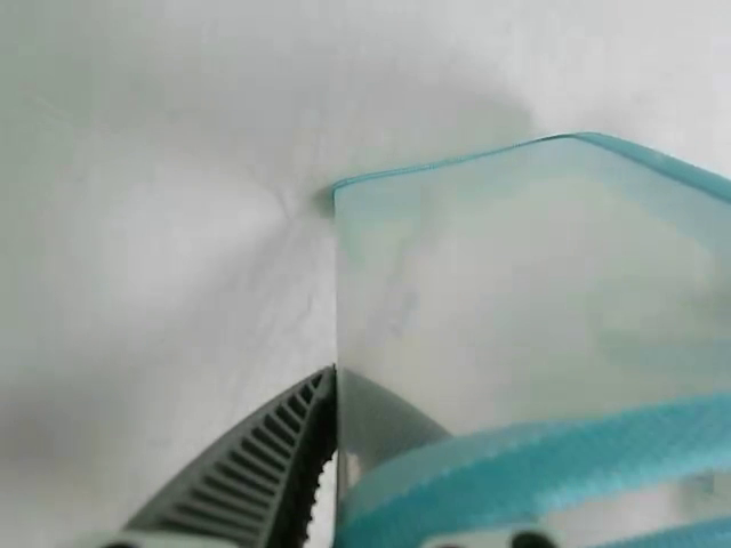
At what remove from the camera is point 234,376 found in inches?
10.65

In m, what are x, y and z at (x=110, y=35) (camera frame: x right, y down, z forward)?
(-0.132, -0.123, 0.267)

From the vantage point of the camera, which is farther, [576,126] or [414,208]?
[576,126]

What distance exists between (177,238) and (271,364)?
0.08 meters

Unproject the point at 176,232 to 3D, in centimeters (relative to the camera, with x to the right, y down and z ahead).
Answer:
(-9.9, -2.2, 26.9)

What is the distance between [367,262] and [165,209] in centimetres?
12.2

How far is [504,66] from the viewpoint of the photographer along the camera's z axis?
0.904ft

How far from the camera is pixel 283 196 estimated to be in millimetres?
271

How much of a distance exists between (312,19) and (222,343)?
6.91 inches

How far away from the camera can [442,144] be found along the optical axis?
0.27m

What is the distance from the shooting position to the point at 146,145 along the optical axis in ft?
0.88

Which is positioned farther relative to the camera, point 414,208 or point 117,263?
point 117,263

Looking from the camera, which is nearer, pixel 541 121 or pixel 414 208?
pixel 414 208

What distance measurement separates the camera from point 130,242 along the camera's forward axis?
26.8 cm

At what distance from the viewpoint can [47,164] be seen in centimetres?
26.6

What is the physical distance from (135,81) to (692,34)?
0.30 metres

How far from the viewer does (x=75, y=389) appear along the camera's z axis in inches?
10.52

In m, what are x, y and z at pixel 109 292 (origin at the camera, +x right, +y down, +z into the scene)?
(-0.133, 0.009, 0.267)

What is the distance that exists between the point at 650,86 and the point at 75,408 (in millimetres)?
348

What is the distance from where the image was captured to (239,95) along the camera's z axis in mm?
270

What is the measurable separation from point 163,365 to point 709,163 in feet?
1.02
